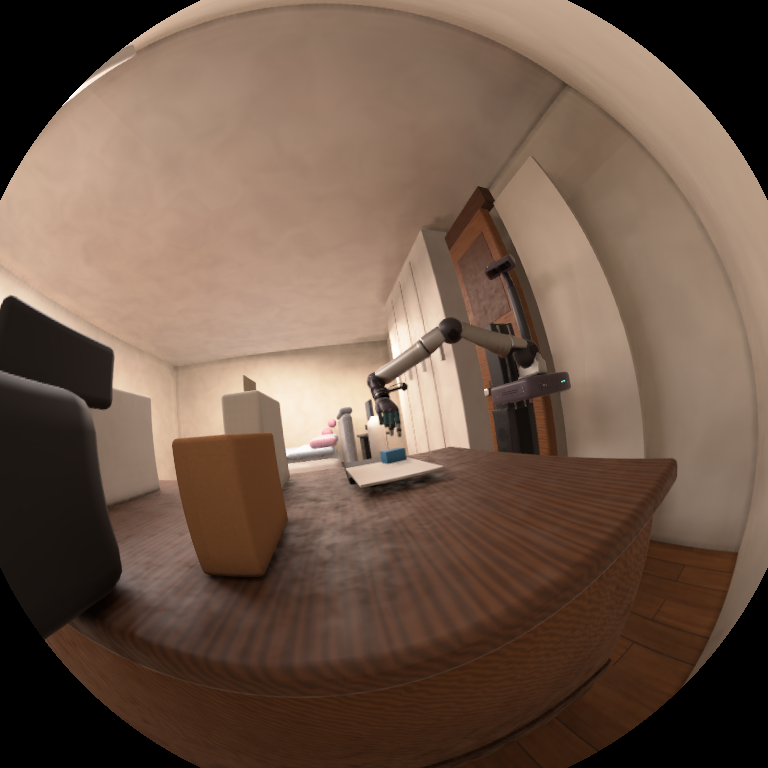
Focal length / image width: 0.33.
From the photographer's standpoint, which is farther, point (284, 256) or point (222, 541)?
point (284, 256)

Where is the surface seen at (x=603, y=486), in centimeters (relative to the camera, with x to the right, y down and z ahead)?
(35.1, 16.4, 28.0)

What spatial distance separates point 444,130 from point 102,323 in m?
4.628

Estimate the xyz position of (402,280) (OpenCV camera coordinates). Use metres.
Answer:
(0.217, -1.214, 2.839)

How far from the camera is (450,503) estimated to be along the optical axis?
427mm

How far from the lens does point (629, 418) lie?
741 millimetres

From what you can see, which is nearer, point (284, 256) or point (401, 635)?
point (401, 635)

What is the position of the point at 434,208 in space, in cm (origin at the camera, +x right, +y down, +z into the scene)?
(45.5, -158.0, 190.6)

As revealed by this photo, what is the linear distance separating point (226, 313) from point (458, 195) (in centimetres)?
323.1

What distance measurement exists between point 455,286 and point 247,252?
6.585 ft

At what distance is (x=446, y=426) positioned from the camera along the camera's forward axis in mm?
2209

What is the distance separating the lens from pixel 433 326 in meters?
2.227

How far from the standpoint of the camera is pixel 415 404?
9.693ft

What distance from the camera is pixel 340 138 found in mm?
1098

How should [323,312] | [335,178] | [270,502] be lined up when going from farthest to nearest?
[323,312] > [335,178] > [270,502]

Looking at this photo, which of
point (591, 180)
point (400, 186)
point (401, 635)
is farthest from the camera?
point (400, 186)

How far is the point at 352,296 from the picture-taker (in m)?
3.427

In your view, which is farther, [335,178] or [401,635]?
[335,178]

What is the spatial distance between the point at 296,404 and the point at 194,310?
9.239 ft

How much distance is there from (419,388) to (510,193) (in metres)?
2.051

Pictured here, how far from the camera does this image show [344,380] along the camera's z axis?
5313 mm

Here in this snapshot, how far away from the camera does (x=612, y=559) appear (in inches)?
5.98

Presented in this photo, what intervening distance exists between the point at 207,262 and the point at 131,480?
7.678 feet
